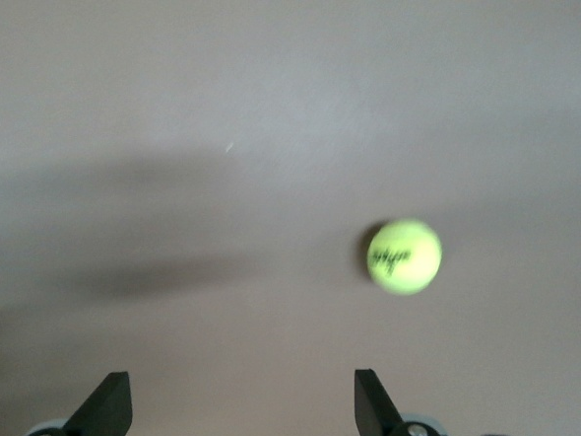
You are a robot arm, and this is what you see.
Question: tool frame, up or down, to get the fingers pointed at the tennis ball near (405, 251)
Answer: Up.

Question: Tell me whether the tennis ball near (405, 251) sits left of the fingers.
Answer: No

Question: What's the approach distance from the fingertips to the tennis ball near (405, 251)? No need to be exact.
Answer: 7 in forward.

